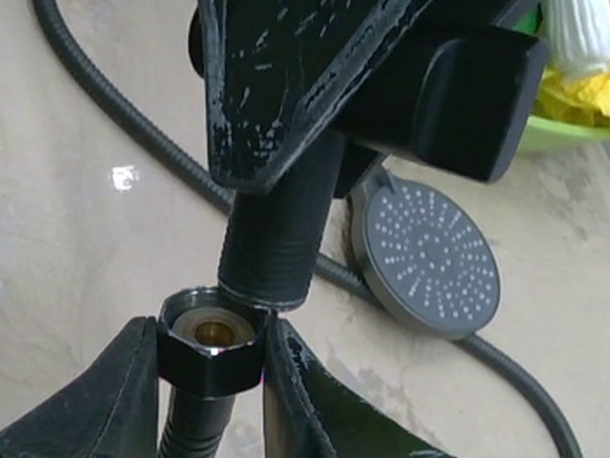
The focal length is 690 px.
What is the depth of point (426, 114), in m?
0.112
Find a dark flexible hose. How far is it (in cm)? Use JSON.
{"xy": [194, 431], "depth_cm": 14.5}
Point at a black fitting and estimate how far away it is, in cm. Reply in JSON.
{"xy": [276, 229], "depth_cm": 13.6}
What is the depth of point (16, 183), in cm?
37.1
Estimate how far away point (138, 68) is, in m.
0.437
